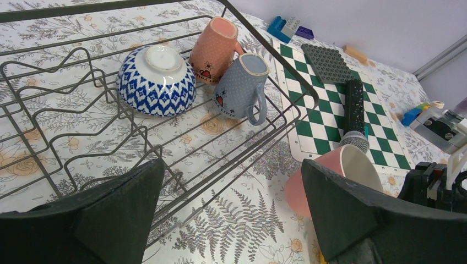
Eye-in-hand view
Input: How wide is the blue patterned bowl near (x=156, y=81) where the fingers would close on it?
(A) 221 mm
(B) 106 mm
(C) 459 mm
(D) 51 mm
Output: B
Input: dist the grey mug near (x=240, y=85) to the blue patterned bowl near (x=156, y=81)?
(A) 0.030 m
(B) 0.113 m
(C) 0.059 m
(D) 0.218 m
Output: B
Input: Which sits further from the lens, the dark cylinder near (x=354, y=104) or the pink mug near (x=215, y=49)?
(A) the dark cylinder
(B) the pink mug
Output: A
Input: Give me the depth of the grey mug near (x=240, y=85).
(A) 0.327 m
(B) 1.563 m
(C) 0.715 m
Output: A
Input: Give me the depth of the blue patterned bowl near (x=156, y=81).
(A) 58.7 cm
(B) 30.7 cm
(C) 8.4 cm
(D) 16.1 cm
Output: B
